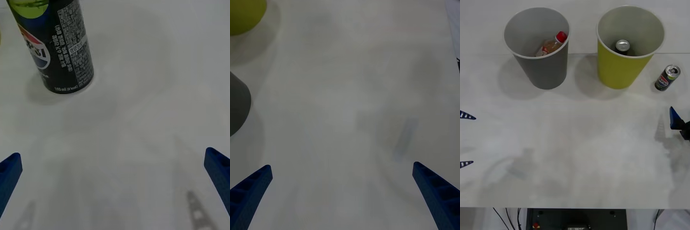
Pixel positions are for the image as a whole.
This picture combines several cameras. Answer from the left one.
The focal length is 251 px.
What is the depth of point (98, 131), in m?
0.21
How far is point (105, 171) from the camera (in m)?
0.18
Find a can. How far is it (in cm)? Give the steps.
Position in the image: (51, 30)
Edge pixels: (24, 39), (82, 19)
Size in pixels = √((82 − 24)² + (39 − 19)²) = 61 px
Actual size ≈ 4.9 cm
Distance from the camera = focal length × actual size / size in pixels = 251 × 4.9 / 61 = 20.2 cm
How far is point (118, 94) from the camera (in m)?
0.23
